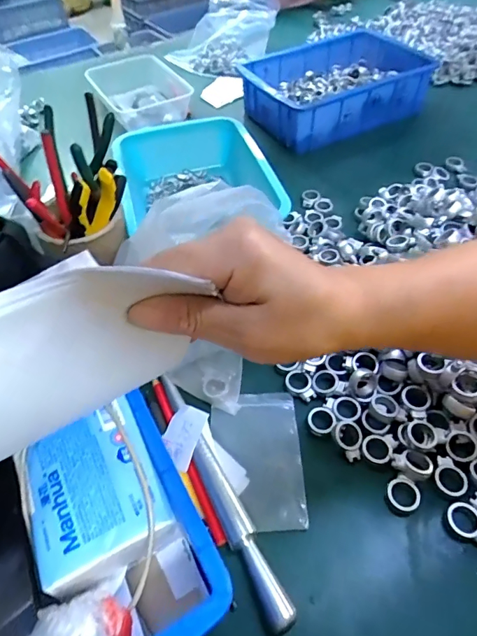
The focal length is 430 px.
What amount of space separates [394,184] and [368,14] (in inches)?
23.57

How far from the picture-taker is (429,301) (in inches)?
9.03

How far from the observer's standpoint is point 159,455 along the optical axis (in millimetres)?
314

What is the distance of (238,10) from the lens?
0.875 m

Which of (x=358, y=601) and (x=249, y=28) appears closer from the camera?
(x=358, y=601)

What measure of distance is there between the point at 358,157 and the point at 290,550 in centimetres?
54.6

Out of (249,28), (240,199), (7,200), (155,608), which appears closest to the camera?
(155,608)

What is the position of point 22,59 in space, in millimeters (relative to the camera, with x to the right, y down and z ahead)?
(-1102, -1315, 2153)

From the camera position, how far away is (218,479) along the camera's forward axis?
1.206ft

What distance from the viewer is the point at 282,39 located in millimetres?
976

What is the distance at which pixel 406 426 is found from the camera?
1.300ft

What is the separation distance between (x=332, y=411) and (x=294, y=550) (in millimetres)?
121

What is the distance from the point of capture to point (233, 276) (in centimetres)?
19.2

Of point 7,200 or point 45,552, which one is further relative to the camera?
point 7,200

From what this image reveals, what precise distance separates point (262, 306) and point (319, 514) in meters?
0.264

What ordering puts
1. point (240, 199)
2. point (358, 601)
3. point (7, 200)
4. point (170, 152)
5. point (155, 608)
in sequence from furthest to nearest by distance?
1. point (170, 152)
2. point (7, 200)
3. point (240, 199)
4. point (358, 601)
5. point (155, 608)

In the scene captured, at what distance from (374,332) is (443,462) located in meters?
0.213

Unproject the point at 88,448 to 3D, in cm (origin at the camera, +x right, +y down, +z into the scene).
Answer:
(-10.4, 9.1, 30.5)

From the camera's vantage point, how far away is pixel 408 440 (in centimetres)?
38.3

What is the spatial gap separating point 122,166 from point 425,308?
0.537 m

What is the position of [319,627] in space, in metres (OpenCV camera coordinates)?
(0.062, 0.236, 0.342)

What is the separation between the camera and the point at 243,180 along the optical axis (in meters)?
0.670

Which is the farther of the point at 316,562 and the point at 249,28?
the point at 249,28
